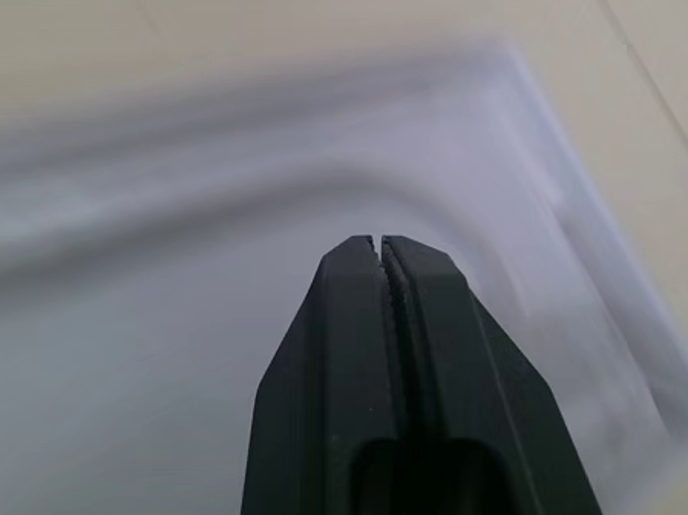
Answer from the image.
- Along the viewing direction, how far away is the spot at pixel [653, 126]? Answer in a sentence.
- I'd say 17.8 cm.
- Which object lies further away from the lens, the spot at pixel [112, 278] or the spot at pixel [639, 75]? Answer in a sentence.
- That would be the spot at pixel [639, 75].
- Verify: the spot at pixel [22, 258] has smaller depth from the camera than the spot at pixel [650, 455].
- Yep.
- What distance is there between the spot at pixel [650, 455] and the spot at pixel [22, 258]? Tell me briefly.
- Approximately 12.8 cm.
